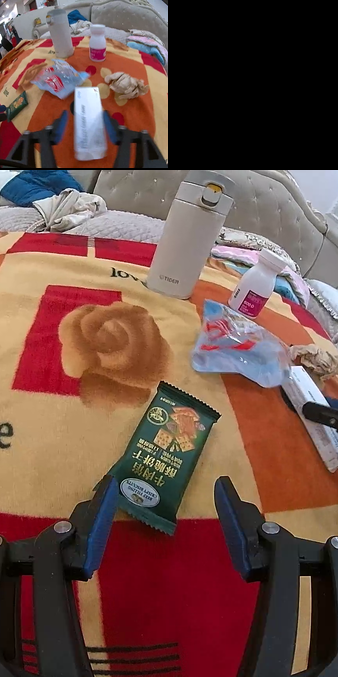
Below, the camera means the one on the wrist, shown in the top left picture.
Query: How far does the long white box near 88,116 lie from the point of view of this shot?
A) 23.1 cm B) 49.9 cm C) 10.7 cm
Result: C
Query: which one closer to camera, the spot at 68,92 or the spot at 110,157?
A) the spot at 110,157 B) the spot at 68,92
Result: A
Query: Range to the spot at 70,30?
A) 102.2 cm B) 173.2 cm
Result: A
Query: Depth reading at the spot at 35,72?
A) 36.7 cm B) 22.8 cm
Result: B
